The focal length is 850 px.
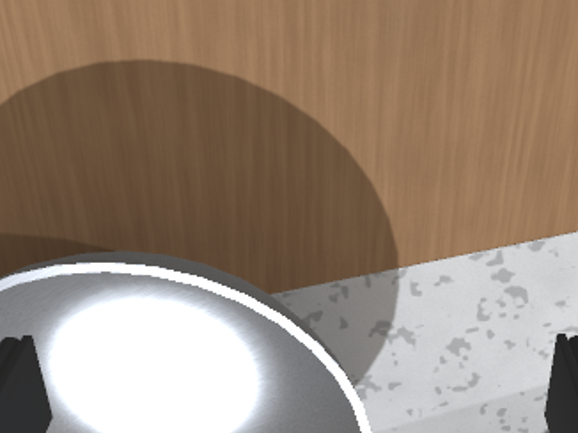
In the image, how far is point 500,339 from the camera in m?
0.297

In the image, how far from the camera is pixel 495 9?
24.3cm

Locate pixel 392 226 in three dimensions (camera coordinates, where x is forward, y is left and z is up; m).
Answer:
(0.278, -0.034, -0.003)

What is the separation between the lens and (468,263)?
0.927 feet

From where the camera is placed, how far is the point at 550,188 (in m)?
0.268

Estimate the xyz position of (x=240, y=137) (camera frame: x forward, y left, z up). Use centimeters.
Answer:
(26.7, 1.4, 2.4)

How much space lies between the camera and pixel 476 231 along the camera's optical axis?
27.7 centimetres

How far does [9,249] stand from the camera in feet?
0.959

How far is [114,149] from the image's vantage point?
272 mm

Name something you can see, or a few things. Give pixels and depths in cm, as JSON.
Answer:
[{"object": "bowl", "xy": [155, 430], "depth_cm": 32.2}]

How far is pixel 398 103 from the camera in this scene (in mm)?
258
